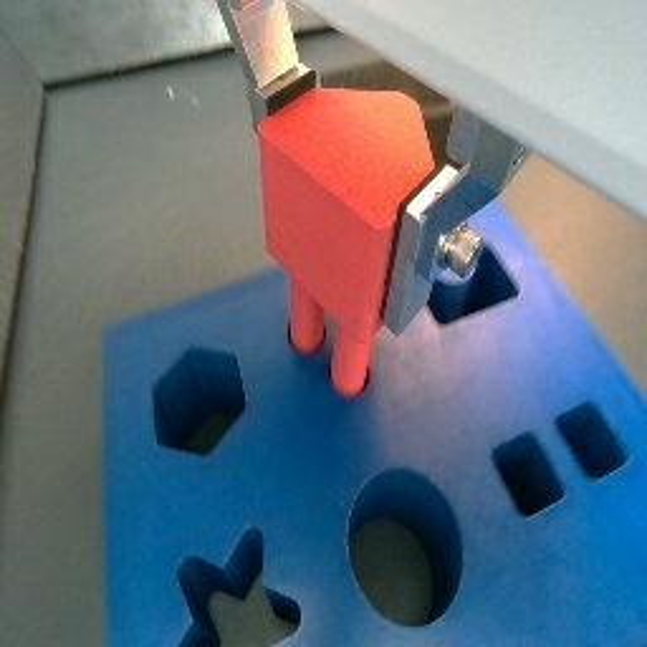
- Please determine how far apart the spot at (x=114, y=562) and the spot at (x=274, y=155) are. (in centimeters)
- around 12.3 cm
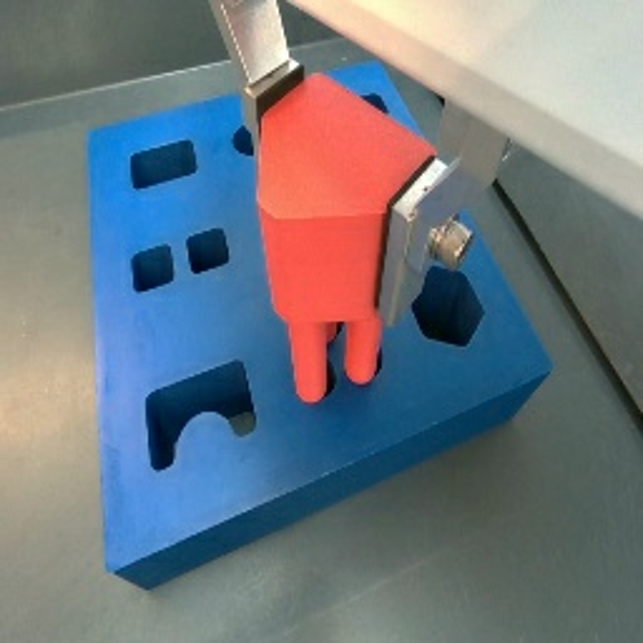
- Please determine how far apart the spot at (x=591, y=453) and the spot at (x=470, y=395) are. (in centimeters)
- around 10.5 cm
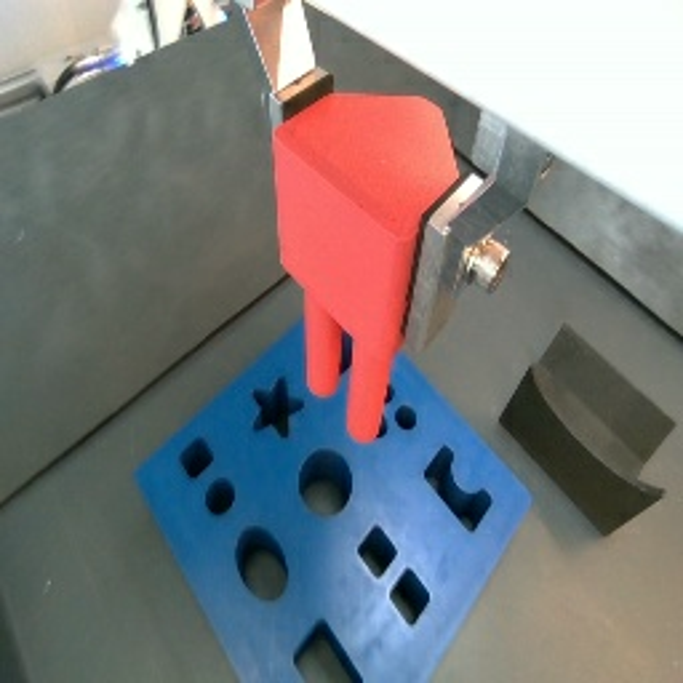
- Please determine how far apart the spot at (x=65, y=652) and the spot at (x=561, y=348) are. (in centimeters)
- around 49.1 cm
